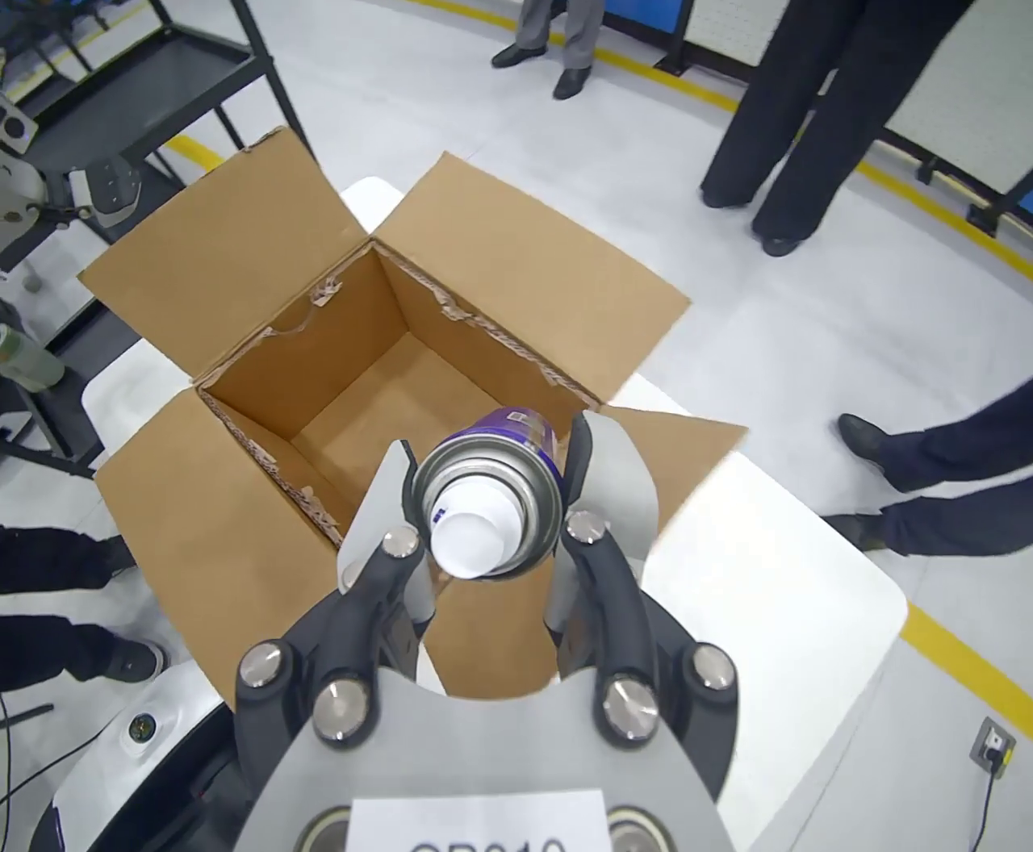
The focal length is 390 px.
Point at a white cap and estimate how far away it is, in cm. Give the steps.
Position in the image: (478, 515)
Edges: (477, 475), (477, 577)
Span in pixels = 577 − 475 = 102 px
True span ≈ 2.2 cm
Distance from the camera = focal length × true span / span in pixels = 390 × 2.2 / 102 = 8.4 cm
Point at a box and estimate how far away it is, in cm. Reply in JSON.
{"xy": [324, 341], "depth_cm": 42.3}
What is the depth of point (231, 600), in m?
0.28
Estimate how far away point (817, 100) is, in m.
1.05
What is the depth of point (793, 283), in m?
1.25
